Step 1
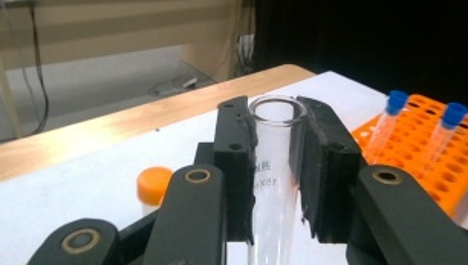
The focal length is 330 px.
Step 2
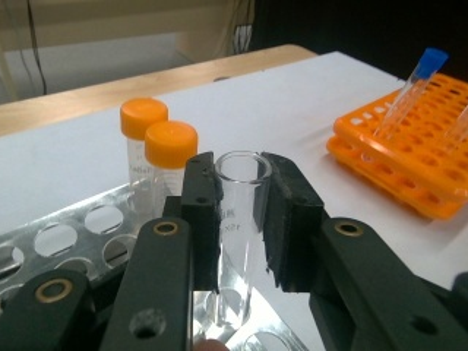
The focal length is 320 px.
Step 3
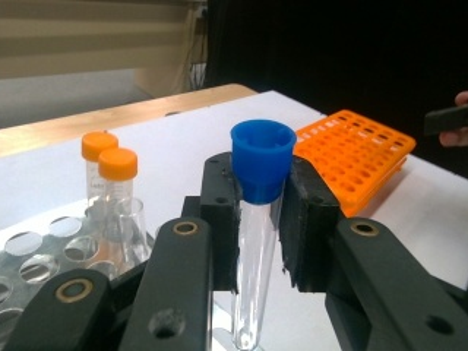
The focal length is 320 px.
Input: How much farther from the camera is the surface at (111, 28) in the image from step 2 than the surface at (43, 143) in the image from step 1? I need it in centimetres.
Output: 98.9 centimetres
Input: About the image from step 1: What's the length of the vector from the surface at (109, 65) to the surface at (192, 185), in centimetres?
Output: 232.5 centimetres
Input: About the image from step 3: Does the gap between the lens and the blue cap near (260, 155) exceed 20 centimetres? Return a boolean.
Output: false
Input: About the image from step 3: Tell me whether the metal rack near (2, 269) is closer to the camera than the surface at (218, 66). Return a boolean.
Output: true
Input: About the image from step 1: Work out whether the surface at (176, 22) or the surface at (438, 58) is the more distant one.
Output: the surface at (176, 22)
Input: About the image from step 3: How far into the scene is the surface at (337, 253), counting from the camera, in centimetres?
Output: 7.6 centimetres
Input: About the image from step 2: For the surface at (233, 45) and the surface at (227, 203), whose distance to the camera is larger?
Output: the surface at (233, 45)
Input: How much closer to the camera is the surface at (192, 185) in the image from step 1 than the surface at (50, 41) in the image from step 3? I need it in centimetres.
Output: 127.2 centimetres
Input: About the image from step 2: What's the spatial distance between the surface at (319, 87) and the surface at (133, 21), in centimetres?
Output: 129.4 centimetres
